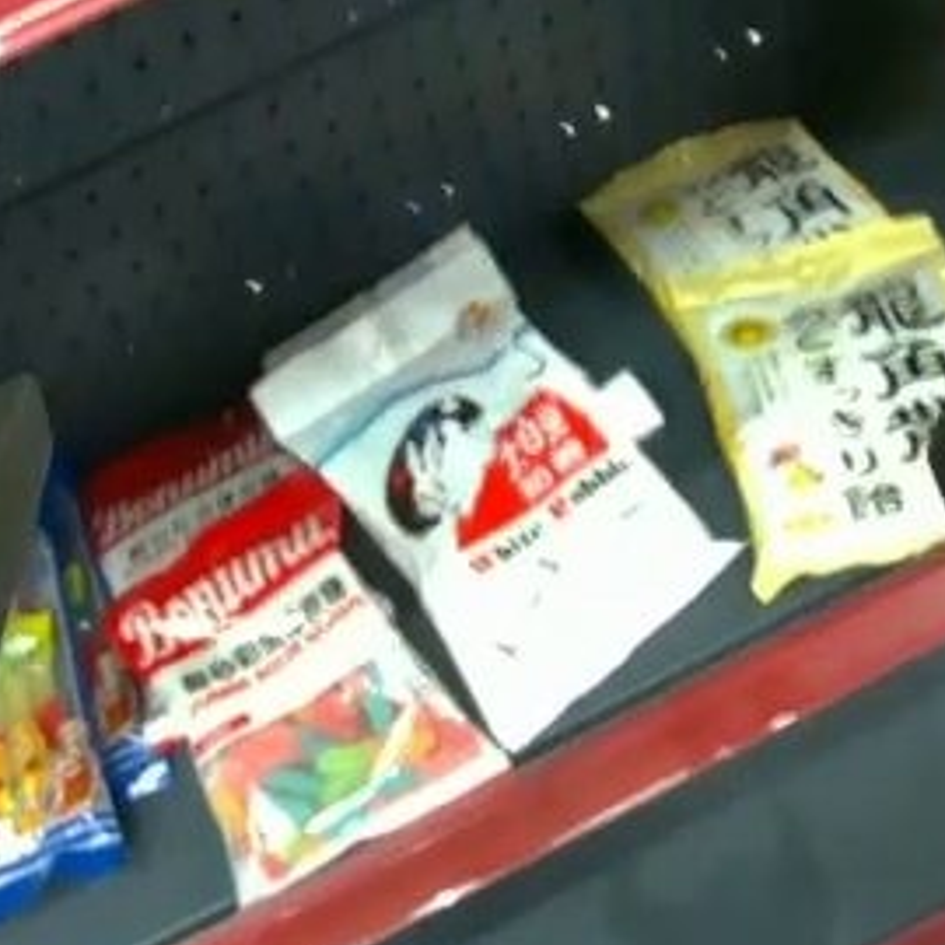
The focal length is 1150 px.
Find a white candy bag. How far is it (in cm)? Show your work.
Location: (432, 404)
Opposite edges: (345, 320), (627, 654)
Size in pixels = sqrt((627 - 345)**2 + (654 - 320)**2) = 437 px
Actual size ~ 21.3 cm
Distance = focal length * actual size / size in pixels = 1150 * 21.3 / 437 = 56.1 cm
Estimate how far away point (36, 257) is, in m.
0.564
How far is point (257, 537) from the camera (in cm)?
53.5
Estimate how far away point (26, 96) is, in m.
0.509
